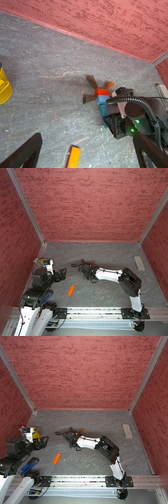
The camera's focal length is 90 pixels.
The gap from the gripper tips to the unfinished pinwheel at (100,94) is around 328 millimetres.
